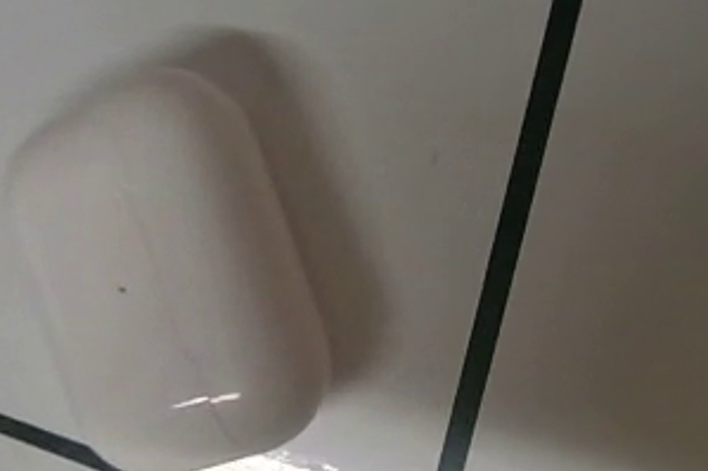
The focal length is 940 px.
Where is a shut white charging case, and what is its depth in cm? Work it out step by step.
Location: (169, 271)
Endpoints: (41, 311), (289, 229)
Size in the image = sqrt((289 - 41)^2 + (311 - 229)^2) = 261 px
Physical size ≈ 4.1 cm
Depth = focal length * physical size / size in the image = 940 * 4.1 / 261 = 14.8 cm
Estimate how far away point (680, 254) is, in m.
0.126
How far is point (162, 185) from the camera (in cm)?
13.8
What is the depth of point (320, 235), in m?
0.145
